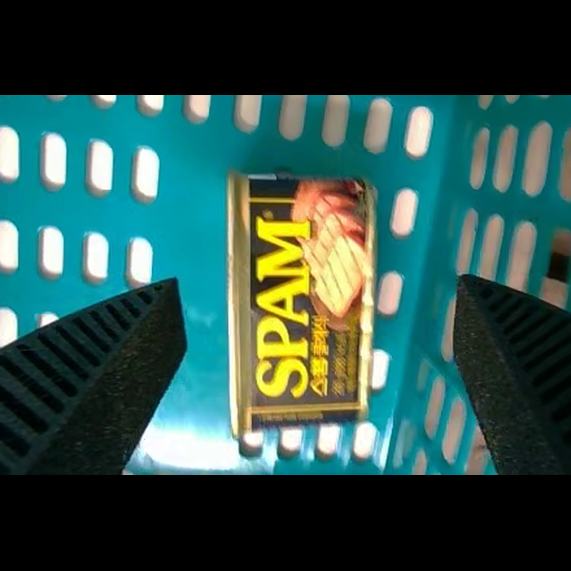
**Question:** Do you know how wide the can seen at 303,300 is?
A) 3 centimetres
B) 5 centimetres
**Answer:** B

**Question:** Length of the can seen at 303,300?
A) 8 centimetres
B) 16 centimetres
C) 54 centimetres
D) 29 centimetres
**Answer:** A

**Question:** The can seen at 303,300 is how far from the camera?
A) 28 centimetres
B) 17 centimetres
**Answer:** B

